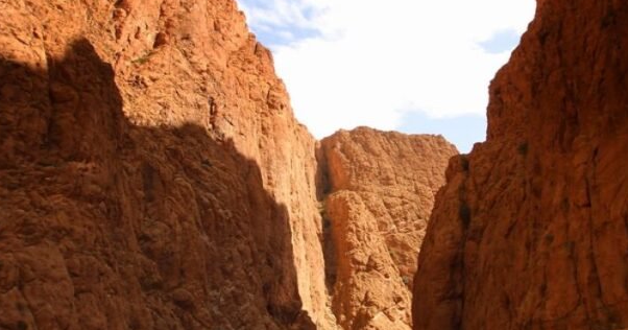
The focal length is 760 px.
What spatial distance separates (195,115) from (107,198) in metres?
18.1

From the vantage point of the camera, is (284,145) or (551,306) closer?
(551,306)

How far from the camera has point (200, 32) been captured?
172 ft

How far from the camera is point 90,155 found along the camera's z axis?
95.0 ft

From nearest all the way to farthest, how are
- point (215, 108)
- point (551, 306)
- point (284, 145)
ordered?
point (551, 306) < point (215, 108) < point (284, 145)

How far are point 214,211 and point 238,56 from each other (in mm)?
18218

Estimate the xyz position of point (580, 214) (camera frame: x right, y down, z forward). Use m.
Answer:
(7.91, 1.47, 22.23)

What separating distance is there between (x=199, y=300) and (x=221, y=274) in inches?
197

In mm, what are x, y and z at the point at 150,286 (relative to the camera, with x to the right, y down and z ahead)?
(-7548, 5609, 35589)

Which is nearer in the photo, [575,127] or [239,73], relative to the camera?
[575,127]

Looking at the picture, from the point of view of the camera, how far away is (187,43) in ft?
165

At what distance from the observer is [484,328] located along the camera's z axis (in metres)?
39.0

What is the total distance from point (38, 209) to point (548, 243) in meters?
16.8

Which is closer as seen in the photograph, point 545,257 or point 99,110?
point 545,257

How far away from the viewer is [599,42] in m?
21.1

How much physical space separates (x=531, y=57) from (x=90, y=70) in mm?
18215

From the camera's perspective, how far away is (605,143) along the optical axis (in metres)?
20.8

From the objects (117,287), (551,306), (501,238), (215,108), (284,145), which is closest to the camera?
(551,306)

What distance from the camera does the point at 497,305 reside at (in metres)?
37.5

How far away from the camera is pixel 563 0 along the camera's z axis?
79.7ft

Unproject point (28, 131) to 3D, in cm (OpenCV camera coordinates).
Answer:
(-972, -117, 2609)

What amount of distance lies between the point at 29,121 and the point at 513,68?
26.7 metres

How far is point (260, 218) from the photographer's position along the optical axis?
53272 mm
